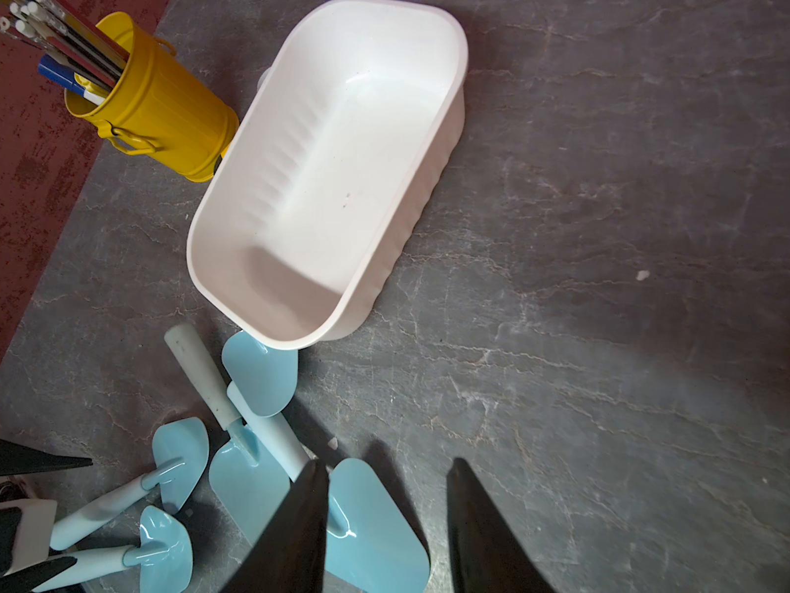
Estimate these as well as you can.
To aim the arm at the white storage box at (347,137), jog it 1.4 inches left and 2.7 inches up.
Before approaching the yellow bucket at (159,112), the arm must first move 8.0 inches left and 3.5 inches up.
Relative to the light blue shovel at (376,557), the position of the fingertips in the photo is higher.
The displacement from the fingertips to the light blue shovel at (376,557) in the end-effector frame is 0.2 inches left, 6.2 inches down and 2.4 inches forward.
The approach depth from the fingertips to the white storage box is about 11.0 inches.
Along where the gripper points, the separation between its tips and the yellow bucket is 10.7 inches.
